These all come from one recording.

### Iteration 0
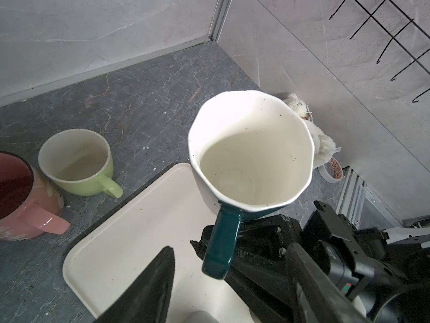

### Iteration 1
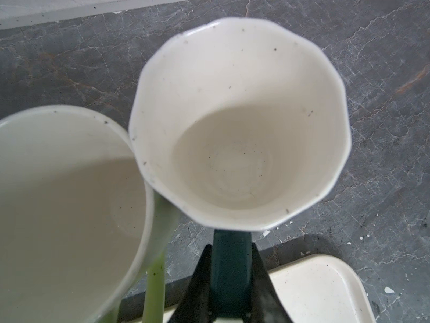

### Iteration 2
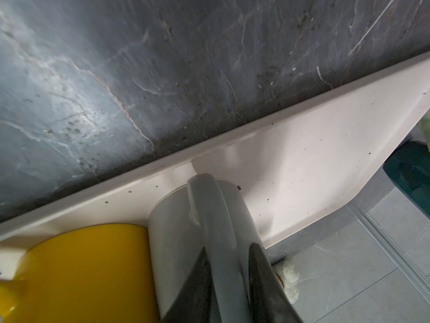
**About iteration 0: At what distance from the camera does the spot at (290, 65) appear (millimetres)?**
602

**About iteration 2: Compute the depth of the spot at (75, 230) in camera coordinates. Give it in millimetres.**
114

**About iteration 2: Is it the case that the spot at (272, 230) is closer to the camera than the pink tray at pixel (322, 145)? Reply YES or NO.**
NO.

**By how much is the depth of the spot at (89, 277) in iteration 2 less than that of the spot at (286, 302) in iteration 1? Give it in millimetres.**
52

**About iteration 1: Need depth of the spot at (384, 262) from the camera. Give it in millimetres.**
160

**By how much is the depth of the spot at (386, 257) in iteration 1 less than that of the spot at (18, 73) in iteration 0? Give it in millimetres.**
225

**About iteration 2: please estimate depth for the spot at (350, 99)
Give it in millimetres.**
125

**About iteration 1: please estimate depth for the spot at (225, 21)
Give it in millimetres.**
69

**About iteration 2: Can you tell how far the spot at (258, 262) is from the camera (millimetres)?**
81

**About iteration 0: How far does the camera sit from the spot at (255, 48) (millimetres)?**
654

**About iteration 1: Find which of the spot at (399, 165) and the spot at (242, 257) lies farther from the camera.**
spot at (399, 165)

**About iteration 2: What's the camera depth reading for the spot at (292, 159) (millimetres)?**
157

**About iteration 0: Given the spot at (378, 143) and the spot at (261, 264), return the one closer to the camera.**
spot at (261, 264)

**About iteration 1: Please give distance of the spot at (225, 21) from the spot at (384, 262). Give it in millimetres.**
229

